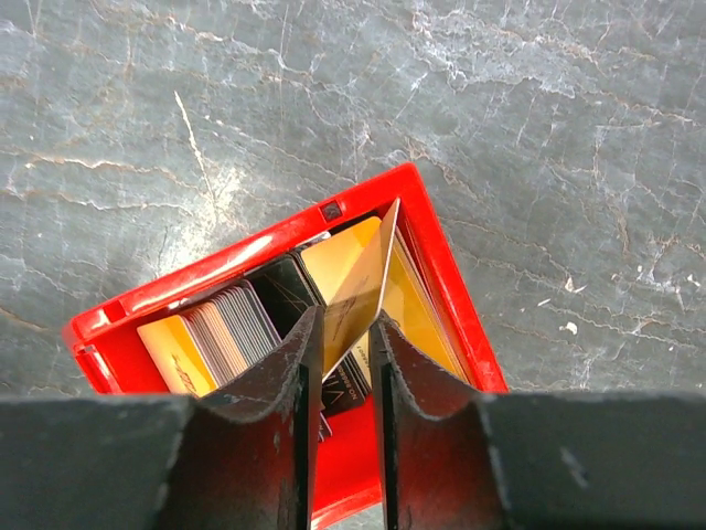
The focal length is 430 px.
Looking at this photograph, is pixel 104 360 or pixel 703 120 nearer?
pixel 104 360

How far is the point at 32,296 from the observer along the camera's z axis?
0.236 metres

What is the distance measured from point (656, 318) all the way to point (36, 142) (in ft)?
1.184

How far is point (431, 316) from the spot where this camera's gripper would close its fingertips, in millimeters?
49

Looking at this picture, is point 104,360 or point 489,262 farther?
point 489,262

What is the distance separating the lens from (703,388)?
259 mm

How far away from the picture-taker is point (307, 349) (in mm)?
106

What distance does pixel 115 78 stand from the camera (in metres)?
0.224

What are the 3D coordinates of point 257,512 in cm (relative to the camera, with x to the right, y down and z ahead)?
(-1.1, 3.0, 5.2)

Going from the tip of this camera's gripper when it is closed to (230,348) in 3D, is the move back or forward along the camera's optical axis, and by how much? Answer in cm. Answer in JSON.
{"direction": "forward", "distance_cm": 5.1}

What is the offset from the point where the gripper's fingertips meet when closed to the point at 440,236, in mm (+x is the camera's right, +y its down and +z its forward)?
(36, -29, 14)

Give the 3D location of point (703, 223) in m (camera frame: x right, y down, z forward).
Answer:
(0.203, -0.025, 0.247)

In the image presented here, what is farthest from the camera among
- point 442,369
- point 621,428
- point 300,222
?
point 300,222

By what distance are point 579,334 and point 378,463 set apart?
214 millimetres

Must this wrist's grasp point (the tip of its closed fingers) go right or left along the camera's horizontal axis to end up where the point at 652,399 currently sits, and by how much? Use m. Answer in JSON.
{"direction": "right", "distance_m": 0.026}

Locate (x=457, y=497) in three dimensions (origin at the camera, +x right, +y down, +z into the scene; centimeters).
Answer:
(0.9, 2.0, 3.8)

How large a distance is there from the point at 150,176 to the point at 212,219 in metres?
0.040

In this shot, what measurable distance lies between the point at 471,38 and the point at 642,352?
206mm

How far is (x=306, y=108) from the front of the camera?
0.754ft

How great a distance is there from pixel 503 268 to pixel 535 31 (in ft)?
0.423

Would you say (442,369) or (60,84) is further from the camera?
(60,84)

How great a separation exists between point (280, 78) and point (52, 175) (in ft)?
0.434

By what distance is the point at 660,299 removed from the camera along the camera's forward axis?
251 millimetres

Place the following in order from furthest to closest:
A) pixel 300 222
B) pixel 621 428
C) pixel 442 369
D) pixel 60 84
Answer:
pixel 60 84 > pixel 300 222 > pixel 442 369 > pixel 621 428

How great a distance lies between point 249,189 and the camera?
0.234 meters

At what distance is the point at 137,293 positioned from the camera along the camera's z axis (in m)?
0.164

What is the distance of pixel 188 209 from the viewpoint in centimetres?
23.4
